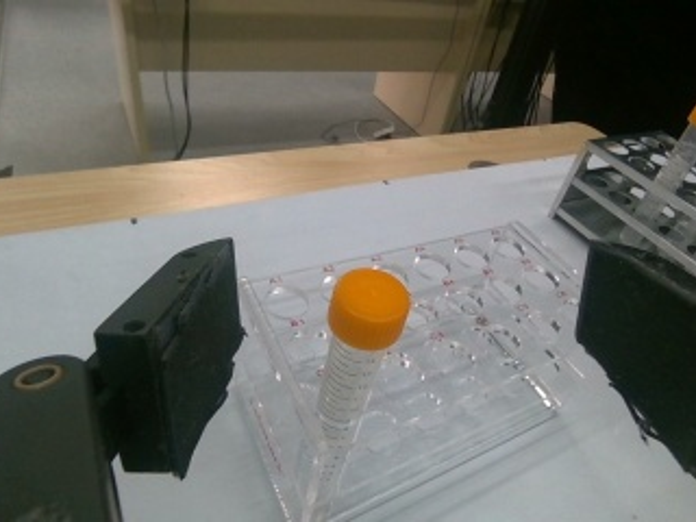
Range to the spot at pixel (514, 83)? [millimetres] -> 1453 millimetres
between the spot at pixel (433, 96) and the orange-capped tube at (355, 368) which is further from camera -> the spot at pixel (433, 96)
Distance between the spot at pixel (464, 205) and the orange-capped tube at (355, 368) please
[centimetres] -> 29.3 centimetres
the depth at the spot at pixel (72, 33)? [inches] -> 95.6 inches
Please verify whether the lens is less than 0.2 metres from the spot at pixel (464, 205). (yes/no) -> no
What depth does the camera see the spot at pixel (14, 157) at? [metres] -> 1.543 metres
